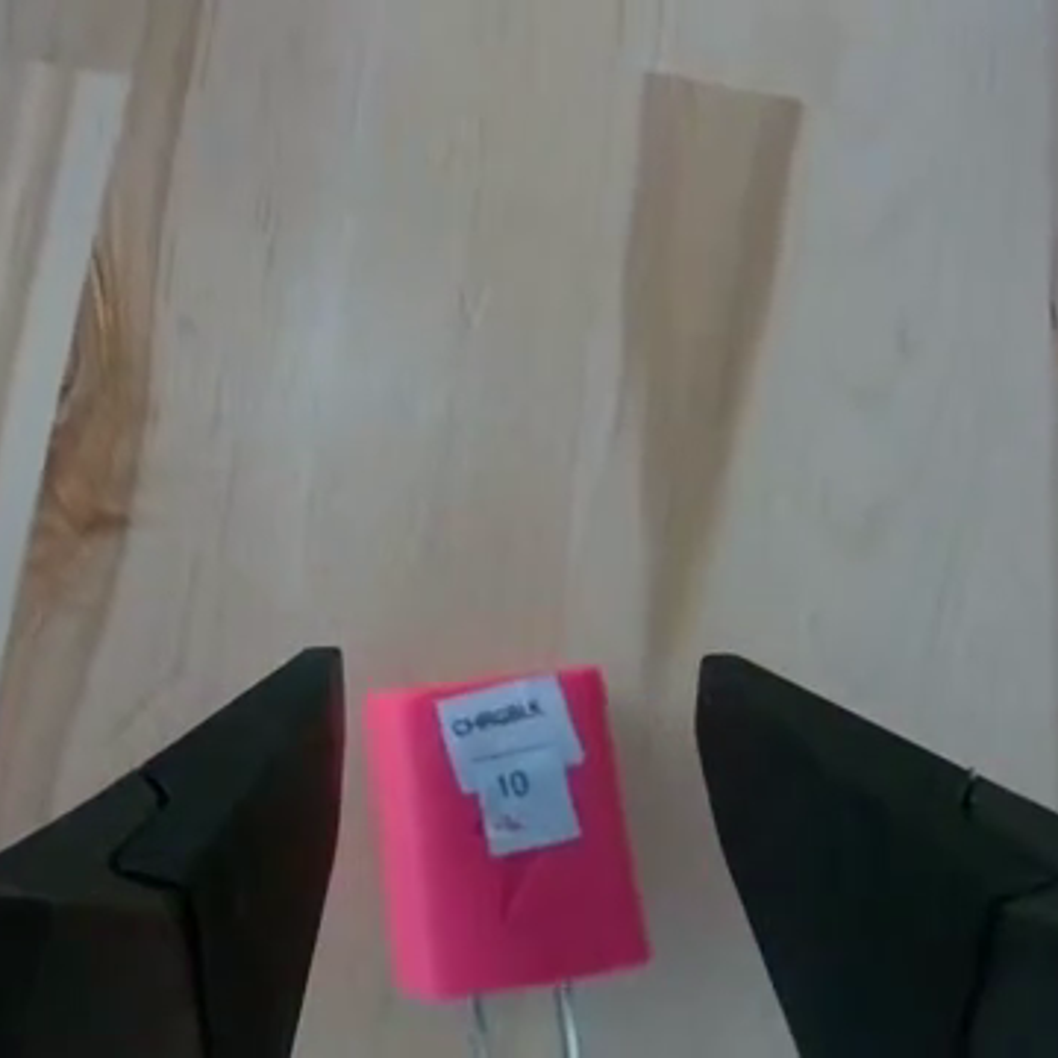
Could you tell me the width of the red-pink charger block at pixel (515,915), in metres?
About 0.031 metres.

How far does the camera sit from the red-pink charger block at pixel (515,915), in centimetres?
About 11.8 centimetres.

